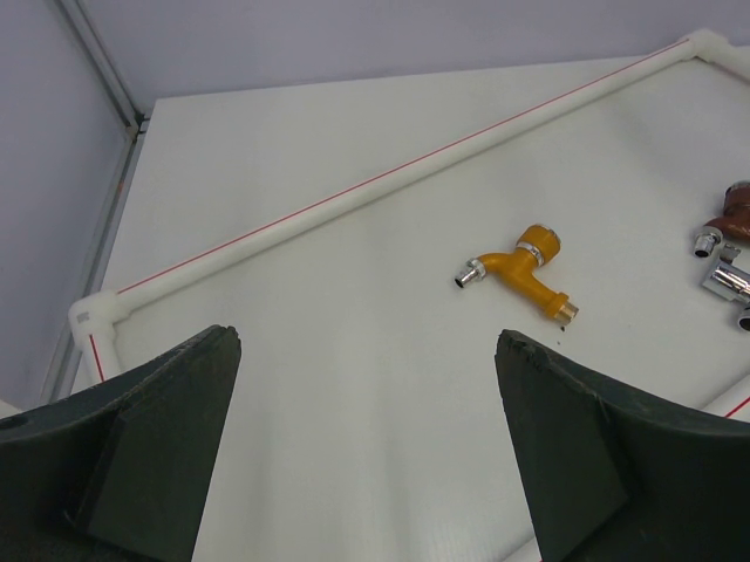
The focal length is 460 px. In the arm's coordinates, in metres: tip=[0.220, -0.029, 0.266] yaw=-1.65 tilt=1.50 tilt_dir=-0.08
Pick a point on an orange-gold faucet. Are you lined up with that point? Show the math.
Orange-gold faucet: pixel (537, 246)
Going straight down, the gripper lands at: (383, 497)
Offset right in the picture ≈ 0.155 m
Offset up in the picture ≈ 0.218 m
Picture right, in the arm's axes = (cos(yaw), sin(yaw)) = (cos(-1.65), sin(-1.65)) = (-0.079, -0.997)
Picture up, in the arm's axes = (-sin(yaw), cos(yaw)) = (0.997, -0.079)
Move = offset right · picture right + offset up · picture up = 0.155 · (-0.079, -0.997) + 0.218 · (0.997, -0.079) = (0.205, -0.172) m
New position = tip + move = (0.220, -0.029) + (0.205, -0.172) = (0.425, -0.201) m
Distance to move = √(0.205² + (-0.172)²) = 0.268 m
Lined up (within 0.02 m)? 0.268 ≥ 0.02, so no
